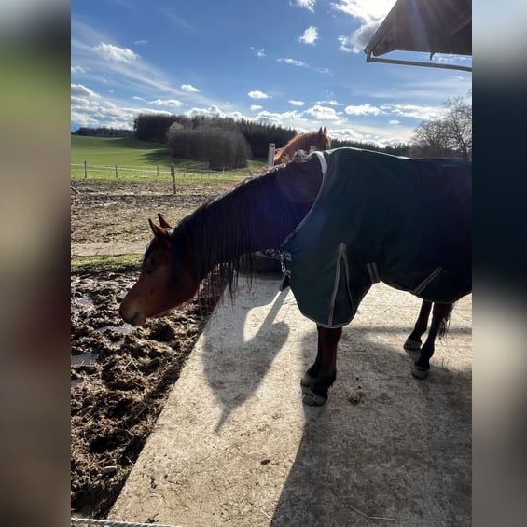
What's the distance from my viewpoint to the green horse blanket? I need it in metres. Digits only. 2.25
Any idea how far the bay horse at (326,243) is from the green horse blanket at (381,232)? I need it in metres. Digits only. 0.33
